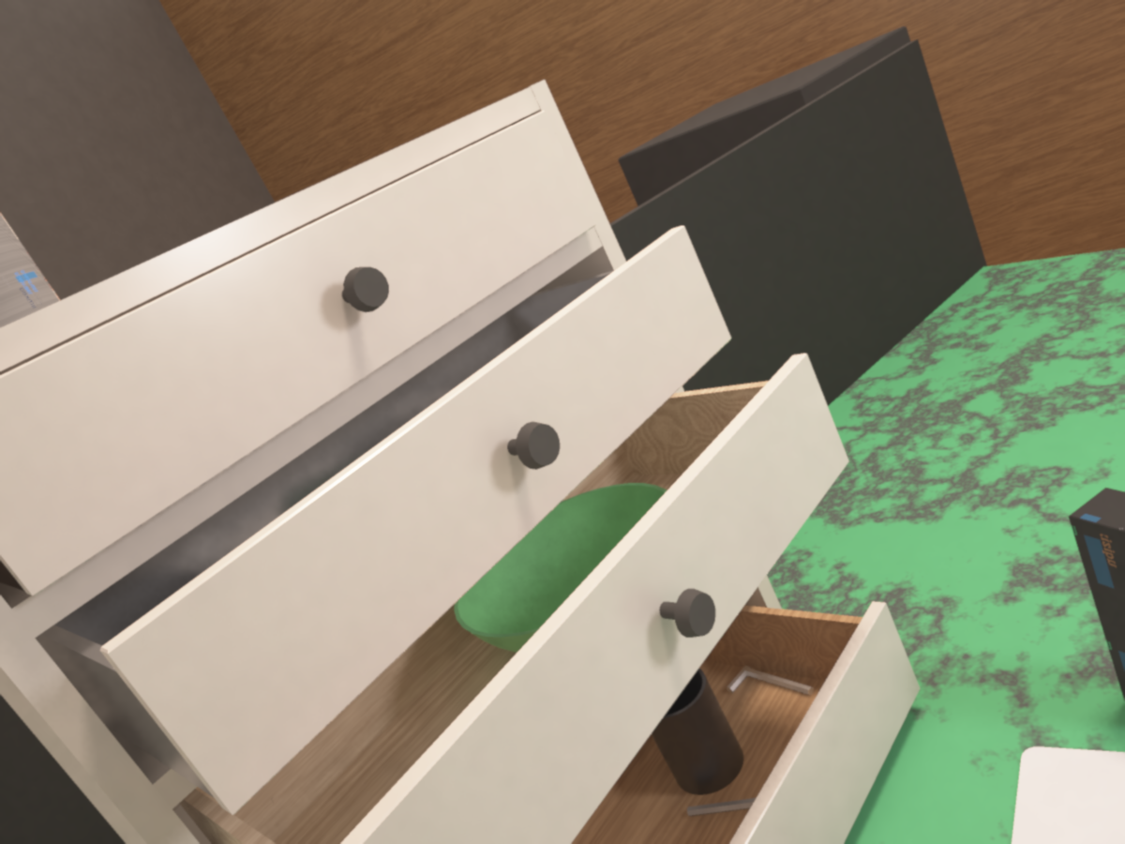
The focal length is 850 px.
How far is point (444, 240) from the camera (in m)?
0.581
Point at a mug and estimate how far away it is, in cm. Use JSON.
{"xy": [698, 740], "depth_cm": 71.7}
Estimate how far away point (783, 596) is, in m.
0.970
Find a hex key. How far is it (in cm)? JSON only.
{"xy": [768, 679], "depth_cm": 82.1}
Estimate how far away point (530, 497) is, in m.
0.511
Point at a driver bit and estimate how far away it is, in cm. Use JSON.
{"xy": [720, 807], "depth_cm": 71.0}
